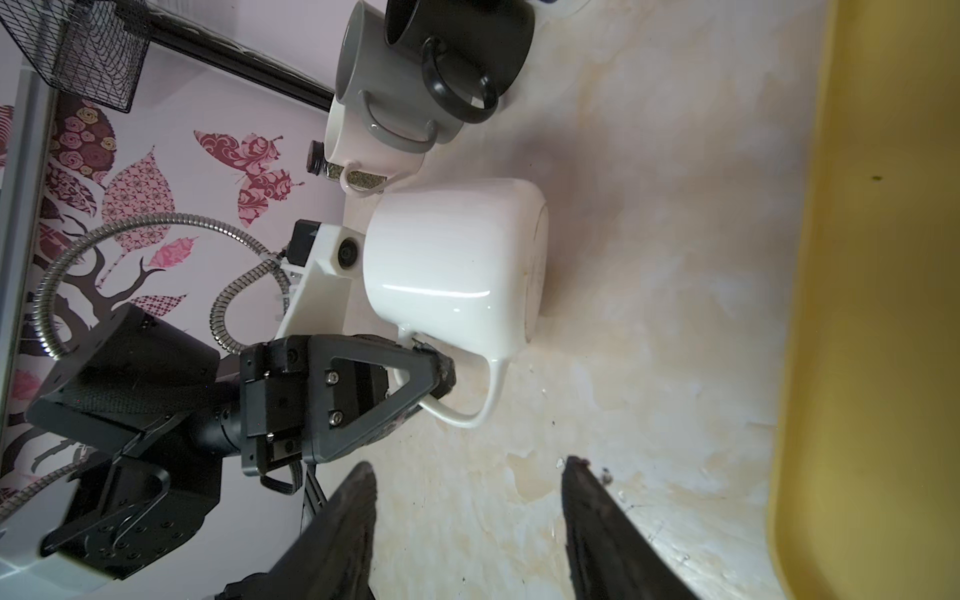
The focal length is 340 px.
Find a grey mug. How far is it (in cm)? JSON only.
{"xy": [381, 90], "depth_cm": 29.6}
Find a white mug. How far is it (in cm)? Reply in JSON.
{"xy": [455, 251], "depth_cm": 15.0}
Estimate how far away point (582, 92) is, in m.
0.225
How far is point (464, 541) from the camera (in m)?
0.272
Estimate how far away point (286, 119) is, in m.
0.700
